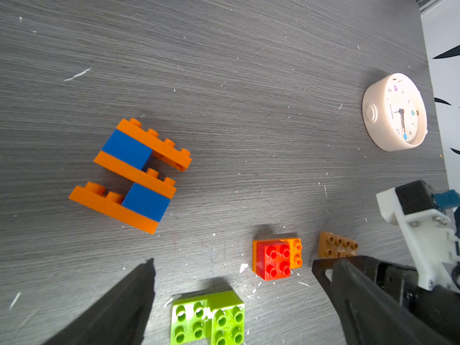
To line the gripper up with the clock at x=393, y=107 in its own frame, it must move 2.4 cm up.
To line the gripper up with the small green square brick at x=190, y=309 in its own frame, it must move 10.4 cm down.
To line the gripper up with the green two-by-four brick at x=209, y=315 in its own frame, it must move 10.4 cm down.
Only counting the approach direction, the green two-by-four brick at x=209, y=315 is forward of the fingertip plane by 3.7 cm.
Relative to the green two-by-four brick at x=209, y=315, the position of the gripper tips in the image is higher.
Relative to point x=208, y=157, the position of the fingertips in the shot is lower.
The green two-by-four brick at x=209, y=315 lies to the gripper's left.
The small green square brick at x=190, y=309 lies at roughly 17.9 cm from the camera.
